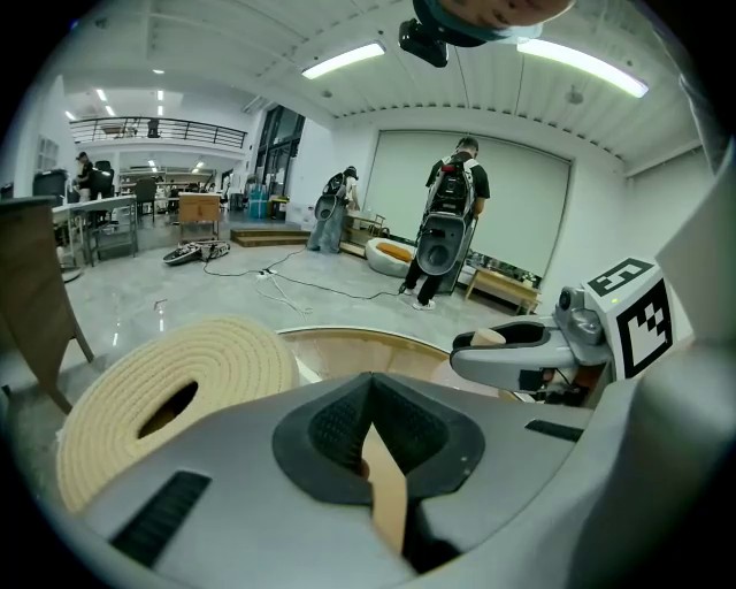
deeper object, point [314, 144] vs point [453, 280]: point [314, 144]
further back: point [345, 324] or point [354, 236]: point [354, 236]
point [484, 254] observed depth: 2.6 meters
